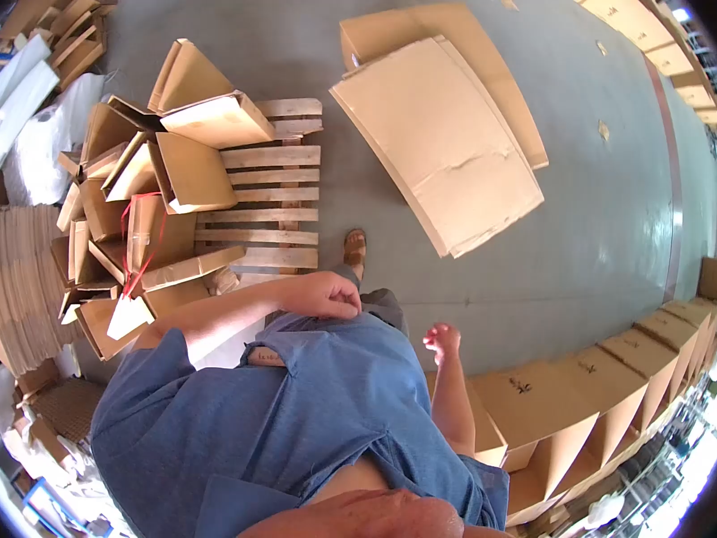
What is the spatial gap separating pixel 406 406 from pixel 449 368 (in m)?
0.303

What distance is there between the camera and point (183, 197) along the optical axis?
29.17 inches

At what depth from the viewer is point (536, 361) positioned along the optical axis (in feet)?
4.618

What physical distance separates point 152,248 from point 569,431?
2370 millimetres

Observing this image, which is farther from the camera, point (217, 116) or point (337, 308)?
point (217, 116)

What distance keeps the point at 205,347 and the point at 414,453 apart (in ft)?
1.110

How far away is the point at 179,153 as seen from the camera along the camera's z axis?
72.8 cm

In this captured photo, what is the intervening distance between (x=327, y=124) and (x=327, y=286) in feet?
3.523

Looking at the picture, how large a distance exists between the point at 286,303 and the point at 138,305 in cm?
83.2

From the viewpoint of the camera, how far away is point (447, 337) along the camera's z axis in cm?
63.7

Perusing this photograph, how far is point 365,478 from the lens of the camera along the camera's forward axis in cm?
18.7

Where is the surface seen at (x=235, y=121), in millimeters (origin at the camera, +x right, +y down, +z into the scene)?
(-416, -506, 775)

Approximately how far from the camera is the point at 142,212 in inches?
29.82

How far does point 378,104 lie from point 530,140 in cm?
66.7

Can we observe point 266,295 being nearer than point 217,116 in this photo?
Yes

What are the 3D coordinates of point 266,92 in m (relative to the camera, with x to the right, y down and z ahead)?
(-0.424, -0.834, 1.055)

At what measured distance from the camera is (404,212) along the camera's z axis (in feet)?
4.649

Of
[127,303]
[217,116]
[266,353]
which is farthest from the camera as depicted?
[127,303]

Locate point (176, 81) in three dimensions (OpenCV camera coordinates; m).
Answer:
(-0.621, -0.650, 0.626)

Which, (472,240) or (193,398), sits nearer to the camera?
(193,398)

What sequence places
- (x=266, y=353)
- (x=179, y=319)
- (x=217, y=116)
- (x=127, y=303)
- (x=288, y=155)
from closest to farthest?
(x=266, y=353), (x=179, y=319), (x=217, y=116), (x=127, y=303), (x=288, y=155)

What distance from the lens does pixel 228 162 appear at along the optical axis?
1.133 m

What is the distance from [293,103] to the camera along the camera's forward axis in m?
1.113
